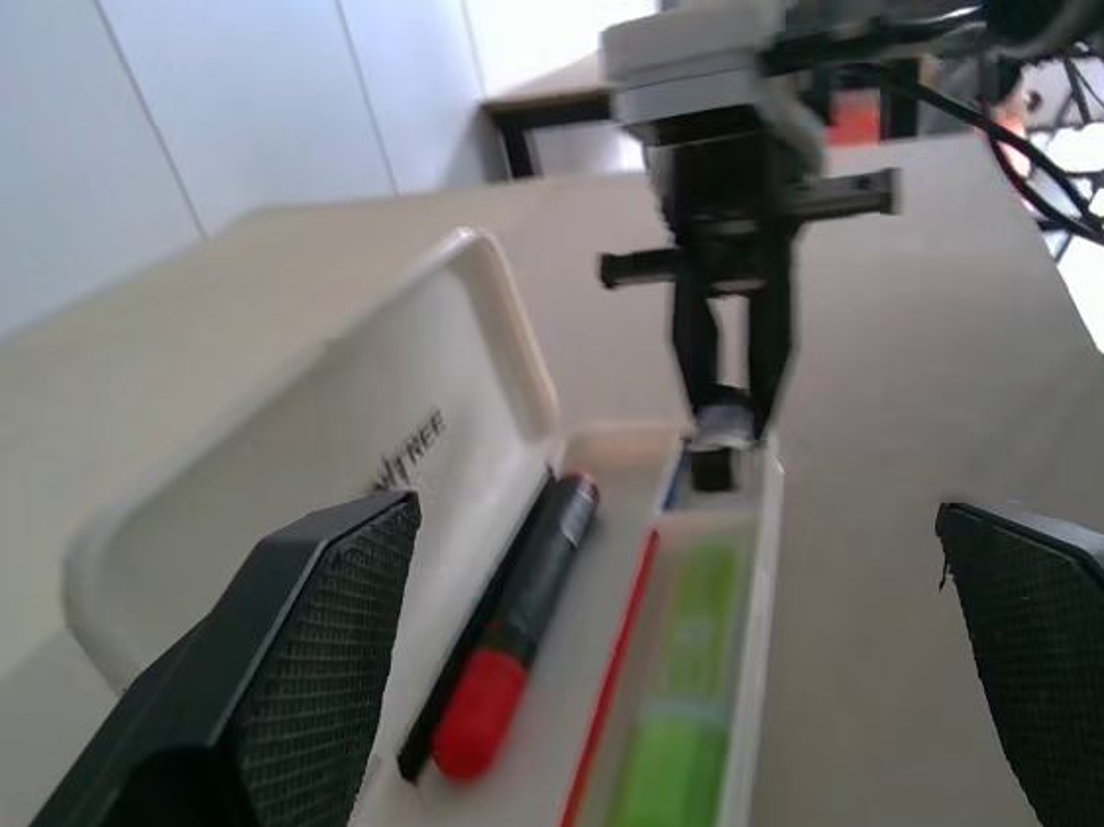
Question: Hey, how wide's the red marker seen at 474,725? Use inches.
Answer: about 0.6 inches

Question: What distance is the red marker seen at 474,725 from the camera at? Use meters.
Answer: about 0.194 meters

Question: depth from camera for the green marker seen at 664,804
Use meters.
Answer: about 0.169 meters

